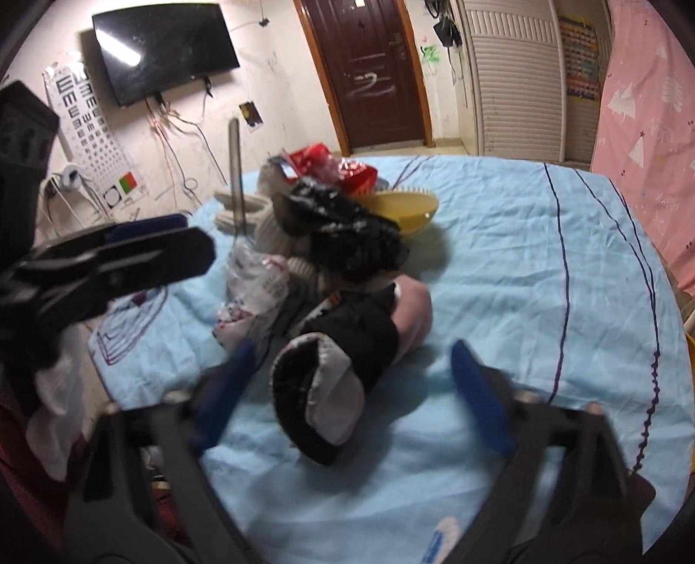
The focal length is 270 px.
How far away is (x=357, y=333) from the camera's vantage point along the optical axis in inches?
4.15

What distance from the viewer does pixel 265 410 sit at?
124 millimetres

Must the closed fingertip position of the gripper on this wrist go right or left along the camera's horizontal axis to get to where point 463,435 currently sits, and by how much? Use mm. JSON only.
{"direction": "right", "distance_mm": 47}

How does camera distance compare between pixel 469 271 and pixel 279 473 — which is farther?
pixel 469 271

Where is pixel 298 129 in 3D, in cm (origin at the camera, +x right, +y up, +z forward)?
(-49.9, 134.8, 221.9)

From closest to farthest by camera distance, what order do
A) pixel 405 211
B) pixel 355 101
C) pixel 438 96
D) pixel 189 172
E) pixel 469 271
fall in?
pixel 469 271
pixel 405 211
pixel 189 172
pixel 438 96
pixel 355 101

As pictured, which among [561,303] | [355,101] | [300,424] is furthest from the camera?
[355,101]

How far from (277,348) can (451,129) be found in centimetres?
257.6

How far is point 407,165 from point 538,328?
0.778ft

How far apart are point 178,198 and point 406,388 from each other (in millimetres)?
1279

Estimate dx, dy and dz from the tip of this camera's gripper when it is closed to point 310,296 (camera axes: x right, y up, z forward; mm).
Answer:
(-25, 23, 23)

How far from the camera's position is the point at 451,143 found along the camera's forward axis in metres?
2.170

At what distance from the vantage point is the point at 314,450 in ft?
0.289

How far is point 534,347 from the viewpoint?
112 mm

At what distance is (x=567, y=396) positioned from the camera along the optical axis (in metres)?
0.087

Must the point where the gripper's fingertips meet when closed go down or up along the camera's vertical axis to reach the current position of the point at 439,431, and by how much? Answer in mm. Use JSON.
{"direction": "down", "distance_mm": 32}

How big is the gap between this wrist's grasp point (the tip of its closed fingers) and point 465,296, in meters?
0.073

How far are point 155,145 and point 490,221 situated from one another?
1.279 m

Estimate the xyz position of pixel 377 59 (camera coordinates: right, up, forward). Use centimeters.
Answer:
(22.1, 186.4, 177.1)

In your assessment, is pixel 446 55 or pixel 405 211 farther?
pixel 446 55

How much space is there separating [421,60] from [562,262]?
7.880 ft

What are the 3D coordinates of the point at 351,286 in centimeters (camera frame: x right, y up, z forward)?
(0.0, -0.6, 13.9)

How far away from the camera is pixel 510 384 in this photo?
0.078 metres

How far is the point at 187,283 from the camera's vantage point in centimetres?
22.9

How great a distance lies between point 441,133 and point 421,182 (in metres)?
2.389

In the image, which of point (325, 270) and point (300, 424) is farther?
point (325, 270)

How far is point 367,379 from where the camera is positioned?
101 millimetres
